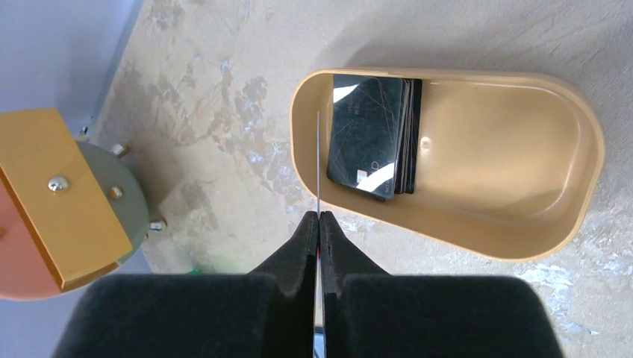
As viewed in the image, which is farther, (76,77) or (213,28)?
(76,77)

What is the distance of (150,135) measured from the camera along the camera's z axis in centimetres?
50.5

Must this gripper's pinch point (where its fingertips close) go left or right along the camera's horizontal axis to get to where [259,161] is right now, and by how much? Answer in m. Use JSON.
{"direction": "left", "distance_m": 0.068}

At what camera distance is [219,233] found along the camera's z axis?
0.475 m

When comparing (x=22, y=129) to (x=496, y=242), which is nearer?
(x=496, y=242)

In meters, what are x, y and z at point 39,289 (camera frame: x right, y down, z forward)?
(-0.388, 0.144, 0.438)

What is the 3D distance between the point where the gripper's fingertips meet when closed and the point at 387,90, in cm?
10.6

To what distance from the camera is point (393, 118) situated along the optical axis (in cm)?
21.4

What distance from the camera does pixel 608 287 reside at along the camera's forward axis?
0.194m

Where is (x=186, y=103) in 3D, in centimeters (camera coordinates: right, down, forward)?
(-17.4, -10.4, 41.1)

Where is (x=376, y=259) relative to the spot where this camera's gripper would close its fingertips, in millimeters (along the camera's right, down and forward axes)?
(52, 54, 151)

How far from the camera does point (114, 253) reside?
1.364 feet

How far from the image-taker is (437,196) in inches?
9.35

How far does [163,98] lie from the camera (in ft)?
1.454

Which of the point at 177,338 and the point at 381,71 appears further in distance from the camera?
the point at 381,71

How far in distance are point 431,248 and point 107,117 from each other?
612 mm

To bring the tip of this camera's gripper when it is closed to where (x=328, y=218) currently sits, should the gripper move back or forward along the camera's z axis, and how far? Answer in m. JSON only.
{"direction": "back", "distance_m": 0.019}

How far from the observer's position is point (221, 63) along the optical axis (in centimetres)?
34.4

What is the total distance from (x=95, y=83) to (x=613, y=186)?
0.692 meters

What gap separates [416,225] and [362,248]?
0.099 meters

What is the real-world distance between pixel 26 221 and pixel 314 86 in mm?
477

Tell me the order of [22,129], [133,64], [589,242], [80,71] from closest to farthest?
[589,242] < [22,129] < [133,64] < [80,71]

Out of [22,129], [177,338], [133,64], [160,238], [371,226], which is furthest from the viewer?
[160,238]

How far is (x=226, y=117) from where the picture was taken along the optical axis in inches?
14.54

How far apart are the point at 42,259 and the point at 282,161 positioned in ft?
1.277

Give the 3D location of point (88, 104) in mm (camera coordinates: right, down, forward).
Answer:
(-439, -151, 600)

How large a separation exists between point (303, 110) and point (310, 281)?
19.6cm
